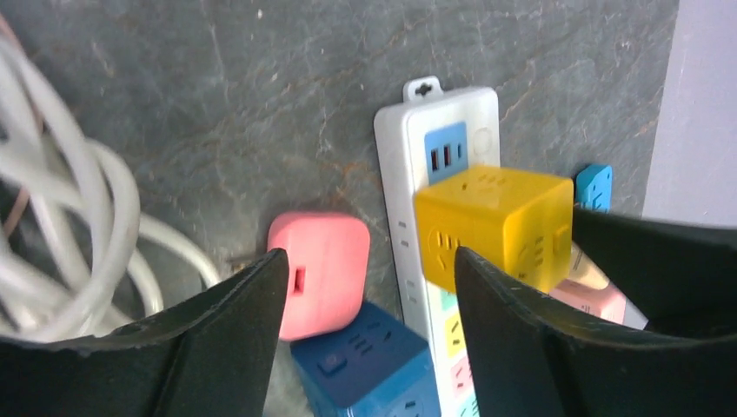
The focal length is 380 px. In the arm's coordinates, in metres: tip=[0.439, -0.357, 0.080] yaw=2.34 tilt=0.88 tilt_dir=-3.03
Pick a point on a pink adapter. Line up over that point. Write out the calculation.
Pink adapter: pixel (323, 239)
Spot straight below the gripper: (310, 229)
Offset right in the image ≈ 0.006 m
Offset up in the image ≈ -0.006 m
Image right, in the arm's axes = (cos(yaw), sin(yaw)) = (cos(2.34), sin(2.34)) = (-0.696, 0.718)
Image up, in the arm's axes = (-sin(yaw), cos(yaw)) = (-0.718, -0.696)
Move = offset right * image right + offset up * image up = 0.006 * (-0.696, 0.718) + (-0.006) * (-0.718, -0.696) = (0.000, 0.008) m
Goal = tip + move = (0.439, -0.357) + (0.000, 0.008) = (0.439, -0.349) m
Distance to move = sqrt(0.000^2 + 0.008^2) = 0.008 m
Already lined up (within 0.02 m)? 0.008 < 0.02, so yes
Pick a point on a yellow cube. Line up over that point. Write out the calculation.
Yellow cube: pixel (497, 210)
Spot straight below the gripper: (310, 229)
Offset right in the image ≈ 0.060 m
Offset up in the image ≈ 0.013 m
Image right, in the arm's axes = (cos(yaw), sin(yaw)) = (cos(2.34), sin(2.34)) = (-0.696, 0.718)
Image up, in the arm's axes = (-sin(yaw), cos(yaw)) = (-0.718, -0.696)
Move = offset right * image right + offset up * image up = 0.060 * (-0.696, 0.718) + 0.013 * (-0.718, -0.696) = (-0.051, 0.034) m
Goal = tip + move = (0.439, -0.357) + (-0.051, 0.034) = (0.388, -0.323) m
Distance to move = sqrt((-0.051)^2 + 0.034^2) = 0.061 m
Already lined up (within 0.02 m)? 0.061 >= 0.02, so no
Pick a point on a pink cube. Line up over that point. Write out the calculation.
Pink cube: pixel (602, 303)
Spot straight below the gripper: (310, 229)
Offset right in the image ≈ 0.274 m
Offset up in the image ≈ -0.111 m
Image right, in the arm's axes = (cos(yaw), sin(yaw)) = (cos(2.34), sin(2.34)) = (-0.696, 0.718)
Image up, in the arm's axes = (-sin(yaw), cos(yaw)) = (-0.718, -0.696)
Move = offset right * image right + offset up * image up = 0.274 * (-0.696, 0.718) + (-0.111) * (-0.718, -0.696) = (-0.111, 0.274) m
Goal = tip + move = (0.439, -0.357) + (-0.111, 0.274) = (0.328, -0.083) m
Distance to move = sqrt((-0.111)^2 + 0.274^2) = 0.296 m
Already lined up (within 0.02 m)? 0.296 >= 0.02, so no
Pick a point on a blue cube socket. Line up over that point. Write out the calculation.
Blue cube socket: pixel (364, 364)
Spot straight below the gripper: (310, 229)
Offset right in the image ≈ 0.015 m
Offset up in the image ≈ -0.068 m
Image right, in the arm's axes = (cos(yaw), sin(yaw)) = (cos(2.34), sin(2.34)) = (-0.696, 0.718)
Image up, in the arm's axes = (-sin(yaw), cos(yaw)) = (-0.718, -0.696)
Move = offset right * image right + offset up * image up = 0.015 * (-0.696, 0.718) + (-0.068) * (-0.718, -0.696) = (0.038, 0.058) m
Goal = tip + move = (0.439, -0.357) + (0.038, 0.058) = (0.477, -0.299) m
Distance to move = sqrt(0.038^2 + 0.058^2) = 0.069 m
Already lined up (within 0.02 m)? 0.069 >= 0.02, so no
